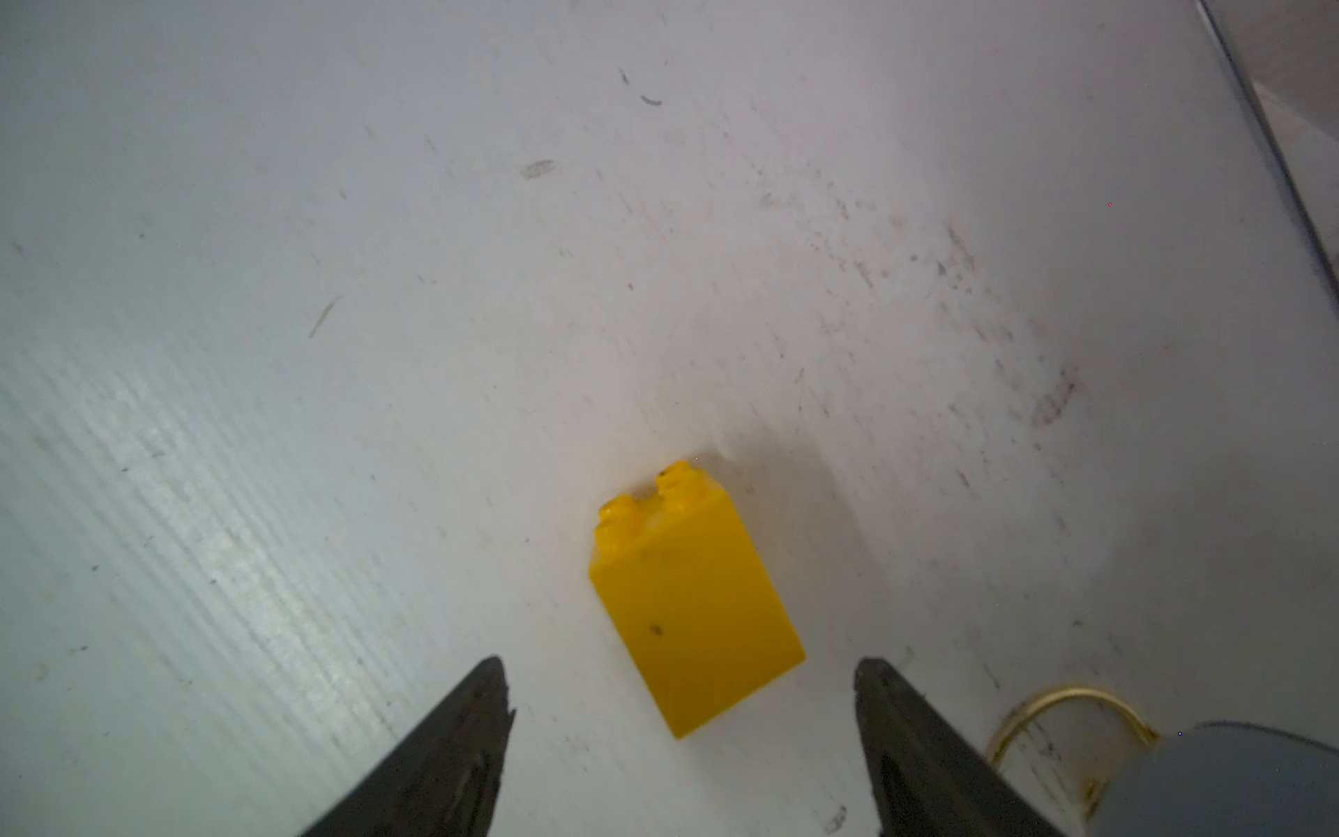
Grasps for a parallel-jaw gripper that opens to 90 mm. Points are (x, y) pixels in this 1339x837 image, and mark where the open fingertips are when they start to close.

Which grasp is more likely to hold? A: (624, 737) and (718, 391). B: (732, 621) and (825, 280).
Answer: A

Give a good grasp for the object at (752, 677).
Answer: [[582, 622], [773, 506]]

